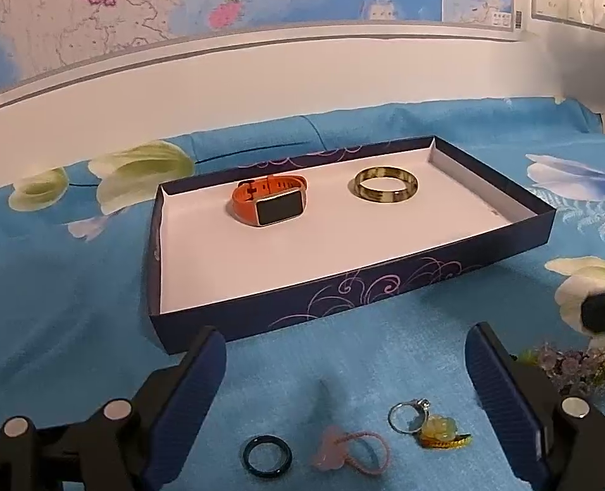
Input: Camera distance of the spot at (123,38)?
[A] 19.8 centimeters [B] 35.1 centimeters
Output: B
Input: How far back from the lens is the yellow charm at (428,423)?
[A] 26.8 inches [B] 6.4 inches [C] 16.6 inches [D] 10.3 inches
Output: B
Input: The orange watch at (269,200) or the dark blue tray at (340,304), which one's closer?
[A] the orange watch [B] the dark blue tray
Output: B
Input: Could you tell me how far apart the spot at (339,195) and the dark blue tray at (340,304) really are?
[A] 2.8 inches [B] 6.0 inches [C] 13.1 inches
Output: B
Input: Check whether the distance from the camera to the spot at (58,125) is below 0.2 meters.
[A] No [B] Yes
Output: A
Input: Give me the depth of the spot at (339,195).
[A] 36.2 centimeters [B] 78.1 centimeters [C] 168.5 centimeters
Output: A
